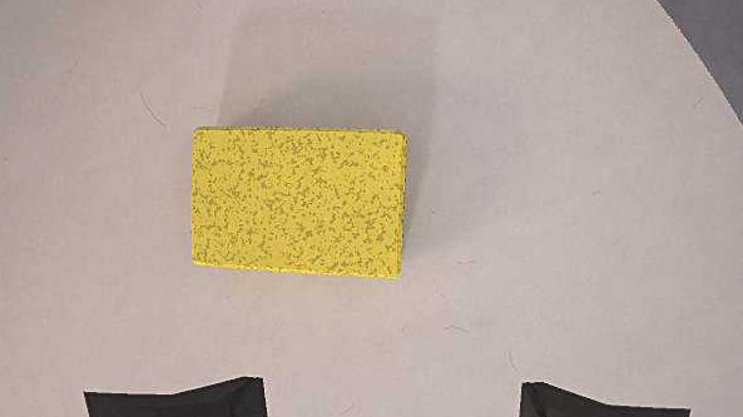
Operator: Identify whether the sponge is left or right of the gripper in the image.
[A] left
[B] right
Robot: [A]
Operator: In its own camera frame, must the tool tip rise or drop to point straight at the sponge?
[A] down
[B] up
Robot: [B]
Operator: Find the left/right offset of the spot at [717, 119] relative to the tips of the gripper.
[A] left: 19.9 centimetres
[B] right: 19.9 centimetres
Robot: [B]
Operator: Estimate the sideways and vertical offset of the spot at [731, 165] from the gripper's line of sight.
[A] right: 21.1 centimetres and up: 7.6 centimetres
[B] left: 21.1 centimetres and down: 7.6 centimetres
[C] right: 21.1 centimetres and down: 7.6 centimetres
[D] left: 21.1 centimetres and up: 7.6 centimetres
Robot: [A]
Operator: how far sideways is the spot at [135, 372] from the tool tip
[A] right: 18.6 centimetres
[B] left: 18.6 centimetres
Robot: [B]
